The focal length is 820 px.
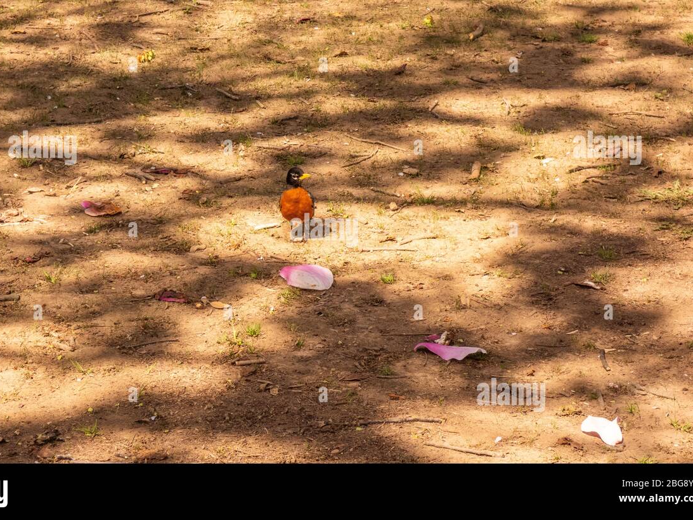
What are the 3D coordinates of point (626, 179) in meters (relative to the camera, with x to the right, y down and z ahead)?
(2.71, -0.78, 8.02)

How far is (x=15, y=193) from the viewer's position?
770 centimetres

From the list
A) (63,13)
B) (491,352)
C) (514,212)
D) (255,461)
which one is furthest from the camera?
(63,13)

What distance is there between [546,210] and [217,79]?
4.35 metres

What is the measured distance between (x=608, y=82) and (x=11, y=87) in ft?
22.6

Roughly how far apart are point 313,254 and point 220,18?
17.5 feet

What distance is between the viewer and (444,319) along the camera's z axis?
611 cm

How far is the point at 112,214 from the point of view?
7.42 m

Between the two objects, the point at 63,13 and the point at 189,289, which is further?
the point at 63,13

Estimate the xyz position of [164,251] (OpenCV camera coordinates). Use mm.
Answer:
(-1548, -73, 6944)

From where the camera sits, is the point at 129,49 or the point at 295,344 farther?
the point at 129,49

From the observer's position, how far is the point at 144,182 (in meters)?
7.94

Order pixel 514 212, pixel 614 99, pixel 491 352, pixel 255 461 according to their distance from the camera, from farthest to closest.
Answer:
pixel 614 99
pixel 514 212
pixel 491 352
pixel 255 461

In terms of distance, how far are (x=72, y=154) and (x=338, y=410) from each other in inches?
181

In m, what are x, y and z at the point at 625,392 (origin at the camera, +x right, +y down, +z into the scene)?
(1.81, 0.86, 5.37)

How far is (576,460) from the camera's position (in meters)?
4.80

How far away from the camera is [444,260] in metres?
6.84

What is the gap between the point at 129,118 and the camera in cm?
893

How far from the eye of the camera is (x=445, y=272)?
6689 millimetres

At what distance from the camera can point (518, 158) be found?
8.31 m

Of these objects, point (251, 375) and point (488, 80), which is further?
point (488, 80)

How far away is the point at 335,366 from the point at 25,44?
701 cm

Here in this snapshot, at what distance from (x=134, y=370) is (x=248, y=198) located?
258cm
